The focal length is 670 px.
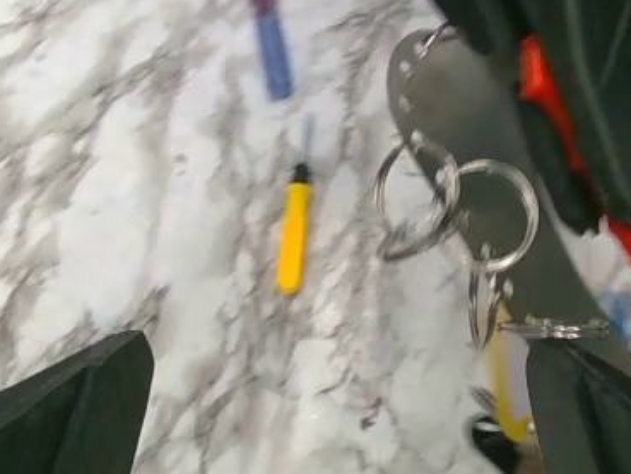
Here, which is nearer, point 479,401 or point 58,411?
point 58,411

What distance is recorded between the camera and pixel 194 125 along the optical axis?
0.540 m

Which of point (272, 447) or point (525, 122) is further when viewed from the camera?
point (272, 447)

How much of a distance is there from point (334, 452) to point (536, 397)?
0.313m

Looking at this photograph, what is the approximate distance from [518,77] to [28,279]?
1.324ft

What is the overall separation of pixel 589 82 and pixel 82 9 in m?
0.515

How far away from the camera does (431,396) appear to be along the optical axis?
451 millimetres

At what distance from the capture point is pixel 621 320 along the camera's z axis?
1.549ft

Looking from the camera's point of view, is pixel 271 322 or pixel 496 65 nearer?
pixel 496 65

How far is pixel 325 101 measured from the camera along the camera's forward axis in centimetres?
54.9

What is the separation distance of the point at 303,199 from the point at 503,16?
0.311 metres

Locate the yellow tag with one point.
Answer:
(503, 377)

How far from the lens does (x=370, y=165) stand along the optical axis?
52.5 centimetres

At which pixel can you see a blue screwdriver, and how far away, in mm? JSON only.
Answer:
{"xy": [272, 35], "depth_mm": 555}

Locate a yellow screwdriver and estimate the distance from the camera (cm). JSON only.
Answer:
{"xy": [296, 230], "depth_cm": 48.6}

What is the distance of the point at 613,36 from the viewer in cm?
18.7

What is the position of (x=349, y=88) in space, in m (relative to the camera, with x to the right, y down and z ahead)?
(0.029, -0.121, 0.555)

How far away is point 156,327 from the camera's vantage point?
1.553 feet

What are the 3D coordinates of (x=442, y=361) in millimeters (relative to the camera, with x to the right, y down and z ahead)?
(89, 87, 461)

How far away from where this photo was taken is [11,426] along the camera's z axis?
0.095 m
